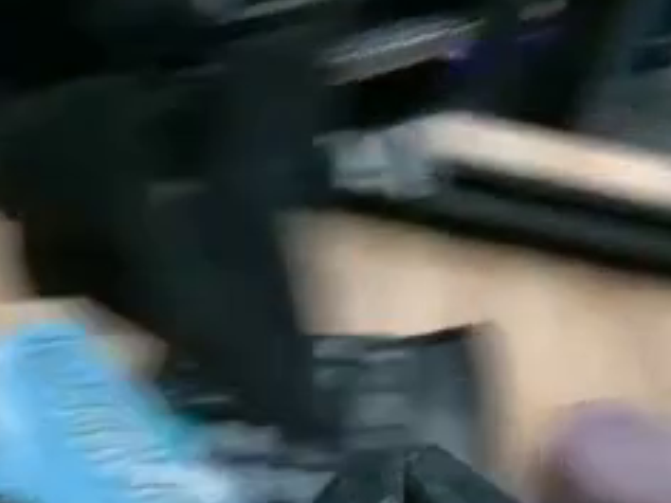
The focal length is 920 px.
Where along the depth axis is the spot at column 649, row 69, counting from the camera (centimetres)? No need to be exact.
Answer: 314 cm
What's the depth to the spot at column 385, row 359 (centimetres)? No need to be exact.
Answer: 39 cm
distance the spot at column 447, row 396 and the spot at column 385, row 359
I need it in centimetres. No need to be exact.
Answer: 3 cm
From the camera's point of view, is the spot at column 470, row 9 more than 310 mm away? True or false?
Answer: False
